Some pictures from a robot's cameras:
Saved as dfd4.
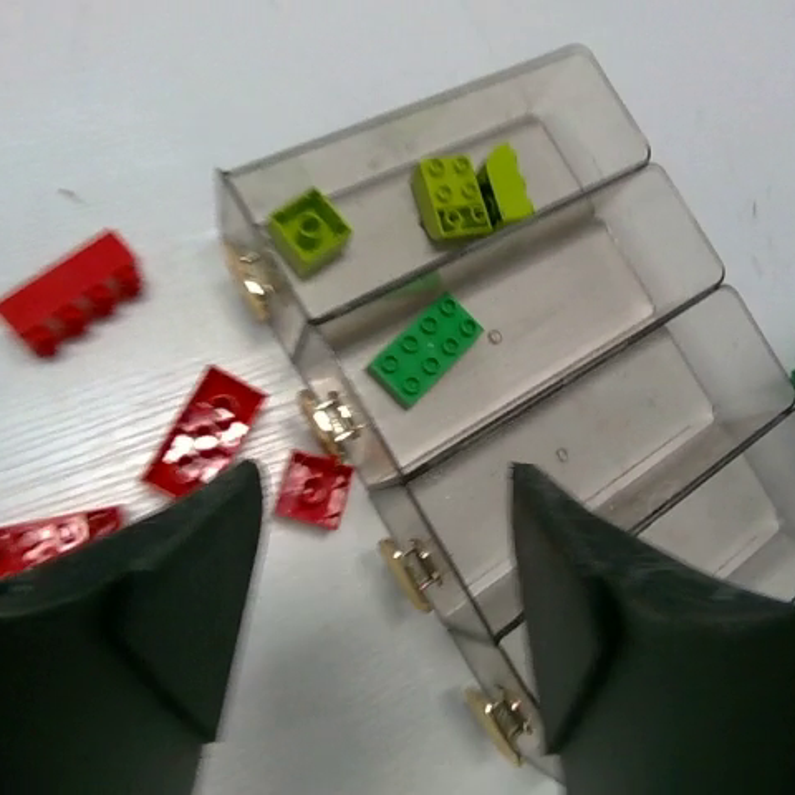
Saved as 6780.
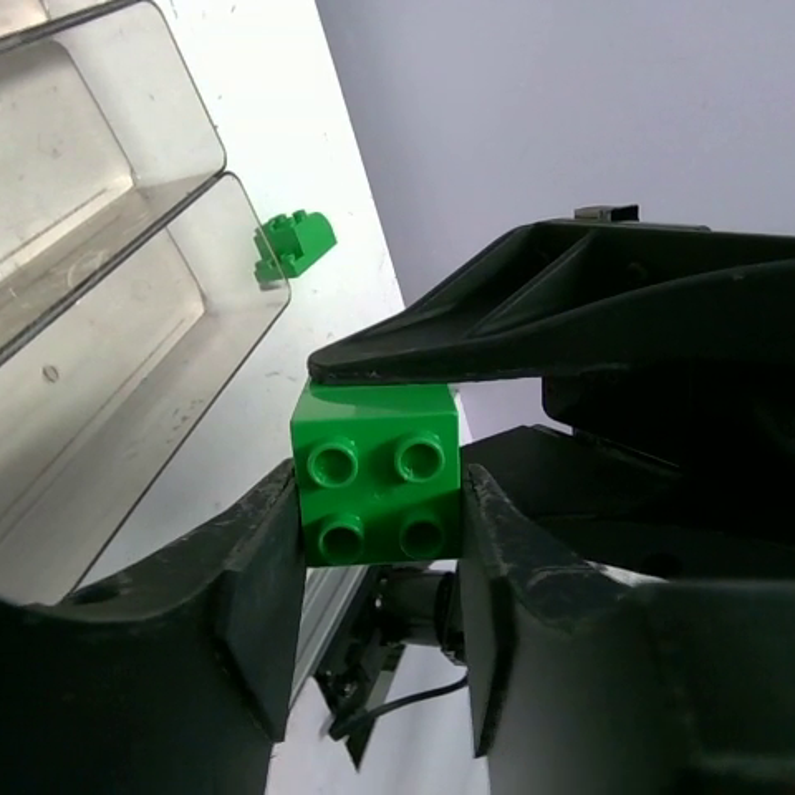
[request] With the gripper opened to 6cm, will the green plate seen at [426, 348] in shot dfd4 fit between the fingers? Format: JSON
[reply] {"result": true}
